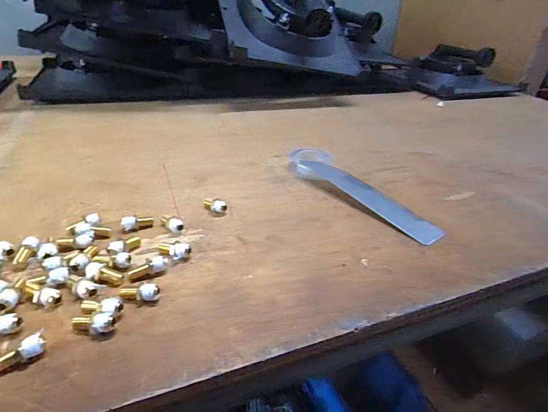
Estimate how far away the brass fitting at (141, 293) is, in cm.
25.4
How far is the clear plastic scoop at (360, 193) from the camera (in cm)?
40.5
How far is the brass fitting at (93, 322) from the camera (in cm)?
22.9
